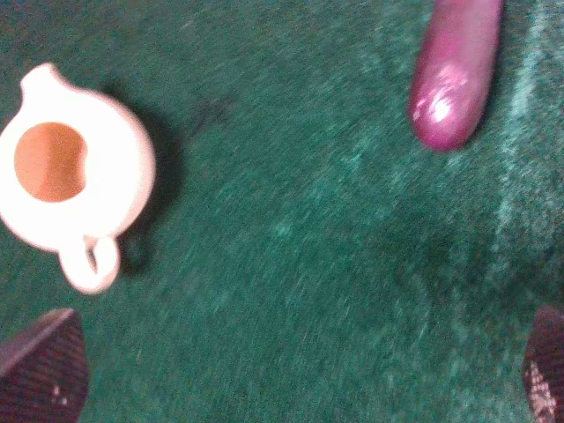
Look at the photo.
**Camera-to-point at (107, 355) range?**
35.0 centimetres

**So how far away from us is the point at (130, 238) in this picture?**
35.6 centimetres

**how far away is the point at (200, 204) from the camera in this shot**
35.6 centimetres

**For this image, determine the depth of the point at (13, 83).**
37.5 centimetres

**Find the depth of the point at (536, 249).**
34.0 centimetres

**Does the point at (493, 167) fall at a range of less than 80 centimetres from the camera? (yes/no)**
yes

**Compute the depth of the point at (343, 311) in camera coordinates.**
34.3 centimetres

